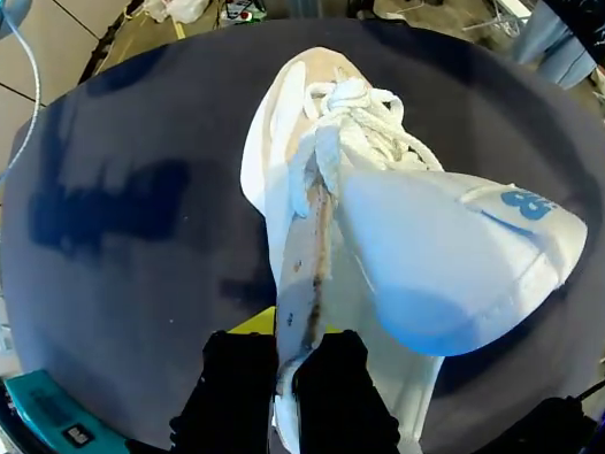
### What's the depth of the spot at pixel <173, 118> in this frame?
It's roughly 22.3 cm from the lens.

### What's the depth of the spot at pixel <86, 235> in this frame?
It's roughly 22.8 cm from the lens.

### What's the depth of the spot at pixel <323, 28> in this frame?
It's roughly 21.5 cm from the lens.

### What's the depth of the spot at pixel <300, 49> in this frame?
It's roughly 21.6 cm from the lens.

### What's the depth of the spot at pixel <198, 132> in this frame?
It's roughly 21.9 cm from the lens.

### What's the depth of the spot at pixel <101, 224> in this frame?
It's roughly 22.6 cm from the lens.

